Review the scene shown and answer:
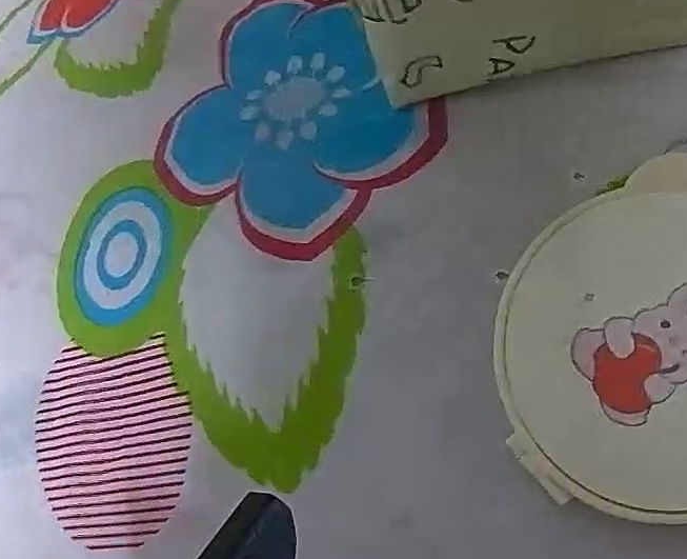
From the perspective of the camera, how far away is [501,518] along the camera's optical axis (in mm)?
126

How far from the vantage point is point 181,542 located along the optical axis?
147mm

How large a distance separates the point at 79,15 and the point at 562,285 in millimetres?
226

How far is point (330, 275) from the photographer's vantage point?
158 mm

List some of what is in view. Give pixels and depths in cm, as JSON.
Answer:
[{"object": "flowered tablecloth", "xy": [279, 132], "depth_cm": 17.9}, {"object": "round cream case", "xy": [659, 356], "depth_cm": 11.8}]

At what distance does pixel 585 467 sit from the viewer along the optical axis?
0.117 m

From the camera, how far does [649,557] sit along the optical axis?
0.112 metres

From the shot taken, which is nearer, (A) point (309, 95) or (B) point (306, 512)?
(B) point (306, 512)

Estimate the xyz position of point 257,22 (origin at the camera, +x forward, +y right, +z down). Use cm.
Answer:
(20.0, -3.2, -8.3)

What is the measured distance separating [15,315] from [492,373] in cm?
15.2

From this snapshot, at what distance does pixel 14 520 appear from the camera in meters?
0.167

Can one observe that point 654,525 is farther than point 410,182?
No

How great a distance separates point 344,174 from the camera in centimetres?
16.7

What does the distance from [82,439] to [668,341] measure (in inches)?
5.96

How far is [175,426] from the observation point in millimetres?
158

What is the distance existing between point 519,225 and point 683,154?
0.042 metres

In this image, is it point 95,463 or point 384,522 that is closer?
point 384,522

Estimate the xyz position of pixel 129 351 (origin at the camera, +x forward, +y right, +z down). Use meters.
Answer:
(0.171, -0.060, 0.018)
